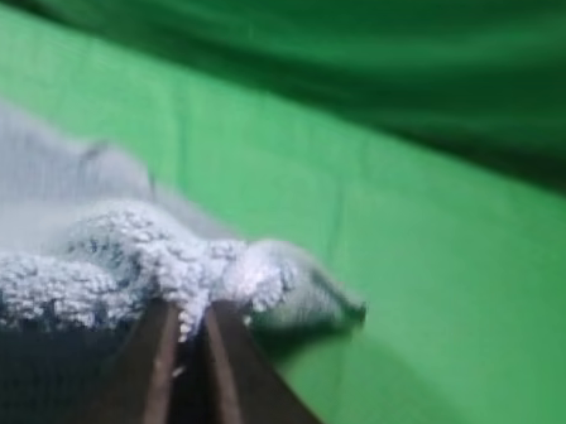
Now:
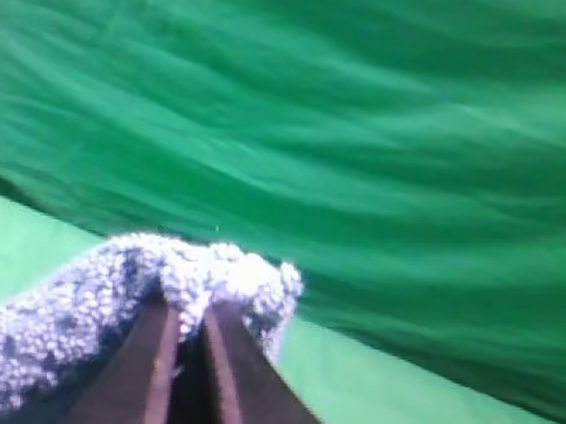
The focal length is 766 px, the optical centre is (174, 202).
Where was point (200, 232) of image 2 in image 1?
[233, 38]
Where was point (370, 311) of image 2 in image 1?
[414, 109]
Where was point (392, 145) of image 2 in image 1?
out of view
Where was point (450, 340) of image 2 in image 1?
[497, 134]
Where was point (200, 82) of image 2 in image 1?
out of view
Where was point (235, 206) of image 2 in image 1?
[269, 5]
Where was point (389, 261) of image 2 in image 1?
[435, 54]
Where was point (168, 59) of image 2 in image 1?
out of view
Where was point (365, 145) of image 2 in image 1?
out of view
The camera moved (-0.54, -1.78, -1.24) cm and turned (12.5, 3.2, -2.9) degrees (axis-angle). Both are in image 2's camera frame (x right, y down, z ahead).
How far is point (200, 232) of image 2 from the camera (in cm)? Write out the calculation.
Match in image 1: (233, 38)
Lens distortion: small
Without the rotation = (233, 38) rotated by (-12.5, -3.2, 2.9) degrees = (193, 210)
Disparity in y = 210 − 232 = -22 px
Pixels from centre = 210 − 202 = 8 px
Depth = (focal length × move down − pixels from centre × move ahead) ÷ disparity = (766 × (-1.78) − 8 × (-1.24)) ÷ (-22) = (-1363.48 − (-9.92)) ÷ (-22) = -1353.56 ÷ (-22) = 61.5 cm
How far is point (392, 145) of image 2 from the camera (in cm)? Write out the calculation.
Match in image 1: out of view, so can't triangulate
Estimated depth ≈ 48.0 cm
